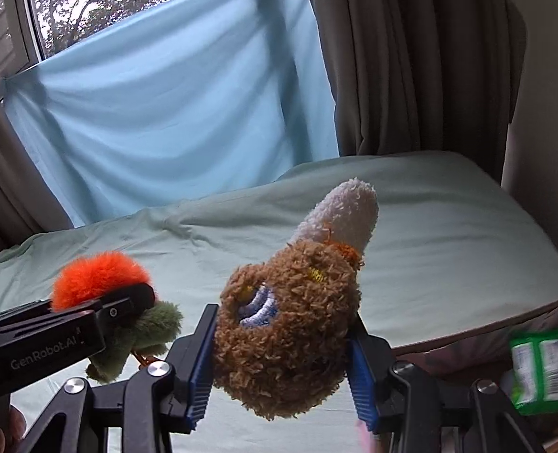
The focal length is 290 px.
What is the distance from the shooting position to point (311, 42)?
2.166ft

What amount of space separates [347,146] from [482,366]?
0.571 meters

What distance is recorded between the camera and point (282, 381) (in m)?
0.091

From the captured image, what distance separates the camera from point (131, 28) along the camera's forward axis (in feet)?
2.084

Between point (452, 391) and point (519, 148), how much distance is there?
798mm

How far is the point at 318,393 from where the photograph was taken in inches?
3.72

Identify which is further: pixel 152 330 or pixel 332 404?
pixel 332 404

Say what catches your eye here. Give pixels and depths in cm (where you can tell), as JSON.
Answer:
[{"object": "light blue cloth", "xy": [182, 113], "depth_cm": 79.1}, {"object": "green packet", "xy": [538, 371]}, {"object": "brown curly plush", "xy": [287, 332], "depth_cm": 9.1}, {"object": "bed", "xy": [469, 256], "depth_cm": 39.2}]

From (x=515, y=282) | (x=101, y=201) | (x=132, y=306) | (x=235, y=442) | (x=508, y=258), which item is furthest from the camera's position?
(x=101, y=201)

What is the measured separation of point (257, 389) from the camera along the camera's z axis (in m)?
0.089

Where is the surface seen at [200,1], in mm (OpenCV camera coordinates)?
(-214, -617, 613)

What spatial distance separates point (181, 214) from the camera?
2.072ft

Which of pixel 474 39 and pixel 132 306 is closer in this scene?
pixel 132 306

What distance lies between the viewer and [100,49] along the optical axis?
0.654 m

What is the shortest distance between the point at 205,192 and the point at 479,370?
87.3 cm

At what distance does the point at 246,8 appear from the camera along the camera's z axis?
0.631 m

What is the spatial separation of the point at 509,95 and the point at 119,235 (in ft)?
3.511

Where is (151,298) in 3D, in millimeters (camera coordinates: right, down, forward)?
(-79, 44, 166)
